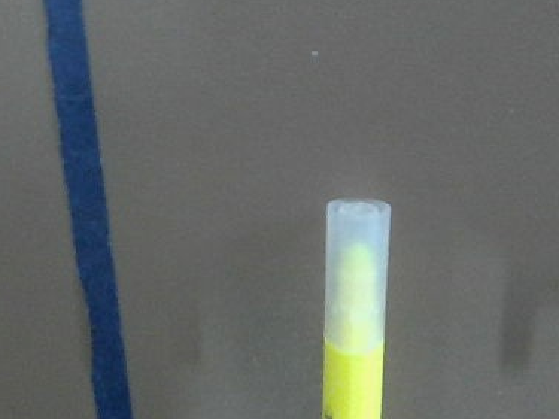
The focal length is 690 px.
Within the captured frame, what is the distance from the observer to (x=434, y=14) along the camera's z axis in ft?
0.526

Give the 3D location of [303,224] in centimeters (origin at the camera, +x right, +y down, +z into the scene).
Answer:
(0.6, 0.4, 17.8)

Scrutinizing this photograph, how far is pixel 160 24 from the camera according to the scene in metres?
0.164

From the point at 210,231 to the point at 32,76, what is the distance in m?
0.058

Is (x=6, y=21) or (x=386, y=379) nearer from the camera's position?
(x=6, y=21)

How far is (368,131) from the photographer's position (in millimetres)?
170

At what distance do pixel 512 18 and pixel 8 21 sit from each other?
121 millimetres

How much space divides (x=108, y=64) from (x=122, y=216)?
1.53 inches

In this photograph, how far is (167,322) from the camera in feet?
0.614

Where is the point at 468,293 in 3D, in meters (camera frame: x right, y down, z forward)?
(0.050, 0.022, 0.181)

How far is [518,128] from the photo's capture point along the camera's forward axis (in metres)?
0.168

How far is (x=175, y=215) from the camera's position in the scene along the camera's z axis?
17.8 centimetres

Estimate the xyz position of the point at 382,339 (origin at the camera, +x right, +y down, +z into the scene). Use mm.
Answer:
(27, 34, 182)

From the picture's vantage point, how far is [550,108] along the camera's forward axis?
0.166 m

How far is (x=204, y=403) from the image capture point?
19.4 centimetres

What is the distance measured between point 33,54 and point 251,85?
53 millimetres

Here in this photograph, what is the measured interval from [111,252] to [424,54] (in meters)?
0.094

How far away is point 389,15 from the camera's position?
161 millimetres

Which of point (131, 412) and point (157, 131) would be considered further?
point (131, 412)

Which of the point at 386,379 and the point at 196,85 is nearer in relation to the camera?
the point at 196,85
